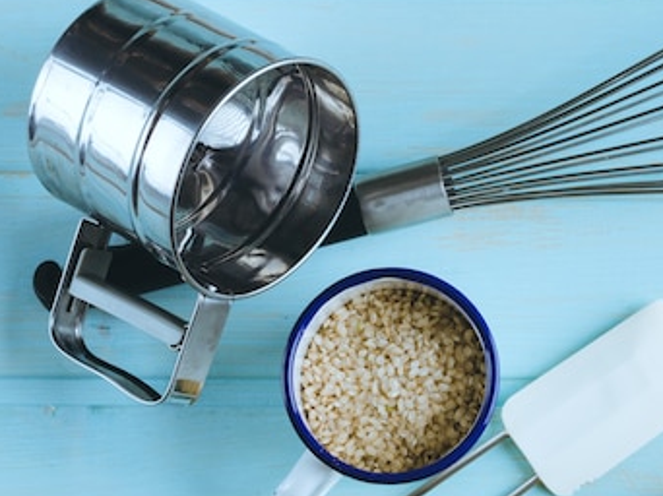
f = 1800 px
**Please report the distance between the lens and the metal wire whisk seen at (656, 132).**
Roughly 0.732 metres

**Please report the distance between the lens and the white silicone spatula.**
Roughly 0.721 metres

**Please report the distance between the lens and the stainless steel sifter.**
Roughly 0.633 metres

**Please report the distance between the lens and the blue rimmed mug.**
Roughly 0.698 metres

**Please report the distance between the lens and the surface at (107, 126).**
Roughly 0.640 metres

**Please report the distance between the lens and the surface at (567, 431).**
Roughly 0.721 metres

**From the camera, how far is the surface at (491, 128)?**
Roughly 0.730 metres

